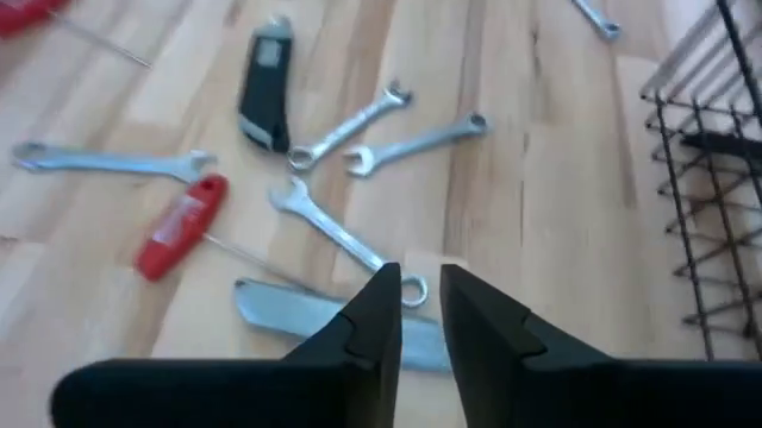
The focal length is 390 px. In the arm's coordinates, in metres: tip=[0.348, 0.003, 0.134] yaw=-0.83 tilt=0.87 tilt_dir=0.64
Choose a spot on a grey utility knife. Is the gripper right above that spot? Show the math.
Grey utility knife: pixel (298, 312)
Going straight down, the gripper lands at: (377, 360)
Gap right in the picture ≈ -0.046 m
Gap up in the picture ≈ 0.022 m
Picture right, in the arm's axes = (cos(yaw), sin(yaw)) = (cos(-0.83), sin(-0.83)) = (0.675, -0.738)
Picture up, in the arm's axes = (-sin(yaw), cos(yaw)) = (0.738, 0.675)
Move = gap right · picture right + gap up · picture up = -0.046 · (0.675, -0.738) + 0.022 · (0.738, 0.675) = (-0.015, 0.049) m
Goal = tip + move = (0.348, 0.003) + (-0.015, 0.049) = (0.333, 0.052) m
Distance to move = √((-0.015)² + 0.049²) = 0.051 m
Lined up (within 0.02 m)? 0.051 ≥ 0.02, so no
